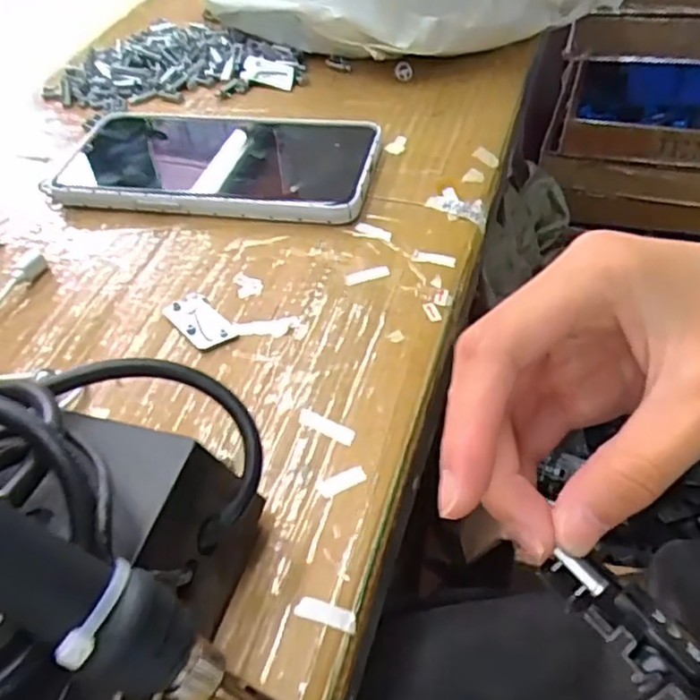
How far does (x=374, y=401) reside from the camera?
0.257 m

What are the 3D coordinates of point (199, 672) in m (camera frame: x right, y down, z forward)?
(-0.033, 0.071, 0.149)

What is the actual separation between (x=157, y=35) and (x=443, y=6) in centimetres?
21.0

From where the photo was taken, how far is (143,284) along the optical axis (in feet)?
1.013

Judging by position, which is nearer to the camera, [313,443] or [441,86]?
[313,443]

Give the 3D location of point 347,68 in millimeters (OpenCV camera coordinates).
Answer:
(-1, -181, 434)

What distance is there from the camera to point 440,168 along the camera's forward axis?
0.354 meters

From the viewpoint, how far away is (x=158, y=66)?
1.437ft

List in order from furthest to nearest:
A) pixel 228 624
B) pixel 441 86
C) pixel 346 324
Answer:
pixel 441 86
pixel 346 324
pixel 228 624

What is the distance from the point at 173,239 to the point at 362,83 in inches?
6.81

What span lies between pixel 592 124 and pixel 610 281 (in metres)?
0.752

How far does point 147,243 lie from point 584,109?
753 mm

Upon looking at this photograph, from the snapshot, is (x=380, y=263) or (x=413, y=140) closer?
(x=380, y=263)

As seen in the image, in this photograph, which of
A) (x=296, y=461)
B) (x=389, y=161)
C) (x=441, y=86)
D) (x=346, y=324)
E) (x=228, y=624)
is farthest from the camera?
(x=441, y=86)

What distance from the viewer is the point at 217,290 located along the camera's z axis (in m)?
0.302

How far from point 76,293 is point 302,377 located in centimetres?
12.2

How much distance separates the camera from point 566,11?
1.388ft

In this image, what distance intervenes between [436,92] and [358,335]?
7.80 inches

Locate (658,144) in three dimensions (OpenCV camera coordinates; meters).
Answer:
(0.375, -0.250, 0.822)

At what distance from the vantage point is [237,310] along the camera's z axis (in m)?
0.294

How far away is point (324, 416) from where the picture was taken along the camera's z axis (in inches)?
9.98

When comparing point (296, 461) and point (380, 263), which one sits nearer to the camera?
point (296, 461)

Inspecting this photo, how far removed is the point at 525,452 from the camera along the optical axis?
20.7 cm
